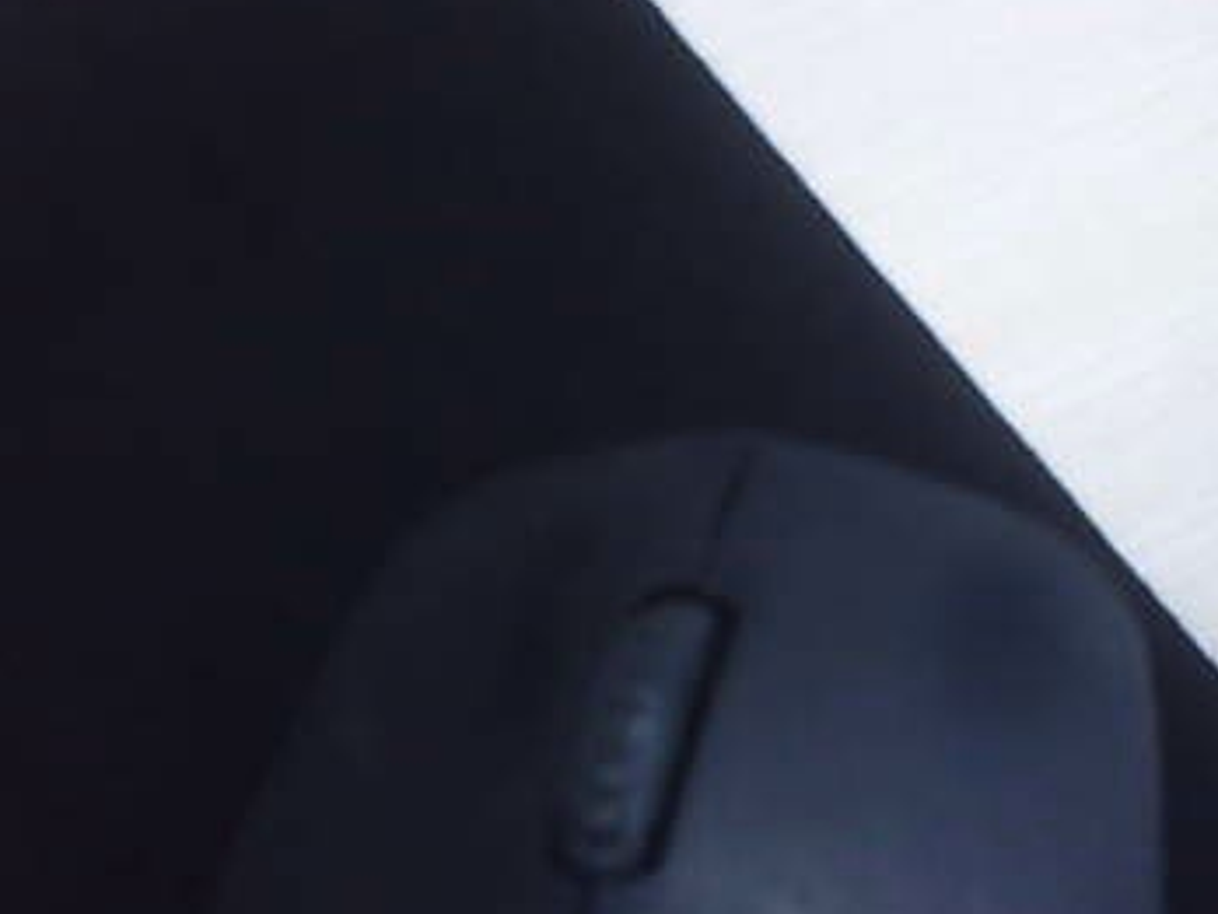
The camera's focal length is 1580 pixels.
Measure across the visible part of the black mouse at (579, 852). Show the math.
True size ≈ 5.4 cm
Endpoints: (236, 852), (1156, 852)
Apparent size = 1156 - 236 = 920 px
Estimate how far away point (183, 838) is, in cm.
11.7
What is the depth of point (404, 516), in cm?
13.1
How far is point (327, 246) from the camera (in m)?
0.139
